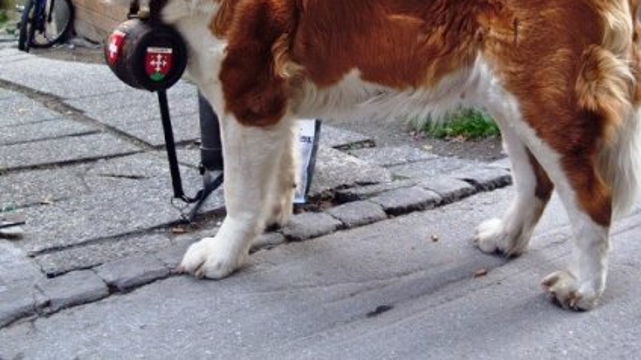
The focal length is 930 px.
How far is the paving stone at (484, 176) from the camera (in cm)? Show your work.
Opposite edges: (452, 176), (509, 173)
True size ≈ 29.8 cm
Size in the image = sqrt((509 - 452)^2 + (176 - 173)^2) = 57 px
Distance from the camera = focal length * true size / size in the image = 930 * 29.8 / 57 = 486.2 cm
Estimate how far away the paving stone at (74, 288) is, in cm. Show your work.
Opposite edges: (46, 299), (105, 283)
True size ≈ 23.1 cm
Size in the image = sqrt((105 - 46)^2 + (299 - 283)^2) = 61 px
Distance from the camera = focal length * true size / size in the image = 930 * 23.1 / 61 = 352.2 cm
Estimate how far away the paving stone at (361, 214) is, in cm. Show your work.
Opposite edges: (333, 217), (381, 206)
True size ≈ 22.9 cm
Size in the image = sqrt((381 - 333)^2 + (217 - 206)^2) = 49 px
Distance from the camera = focal length * true size / size in the image = 930 * 22.9 / 49 = 434.6 cm
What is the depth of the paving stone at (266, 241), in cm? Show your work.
Opposite edges: (251, 249), (284, 236)
True size ≈ 15.5 cm
Size in the image = sqrt((284 - 251)^2 + (249 - 236)^2) = 35 px
Distance from the camera = focal length * true size / size in the image = 930 * 15.5 / 35 = 411.9 cm
